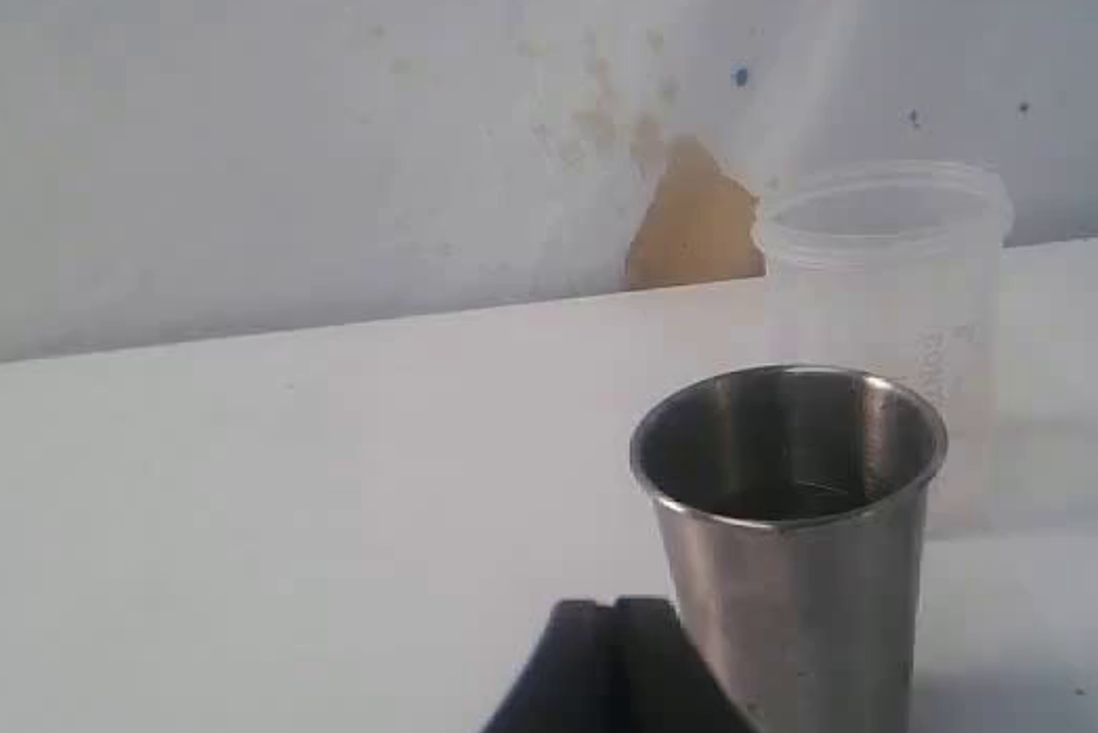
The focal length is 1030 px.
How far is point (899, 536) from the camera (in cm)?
27.4
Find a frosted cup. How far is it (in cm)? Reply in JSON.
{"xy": [893, 324], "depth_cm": 40.7}
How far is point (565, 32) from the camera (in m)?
0.677
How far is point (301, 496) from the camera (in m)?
0.559
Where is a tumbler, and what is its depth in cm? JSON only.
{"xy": [794, 563], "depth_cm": 26.9}
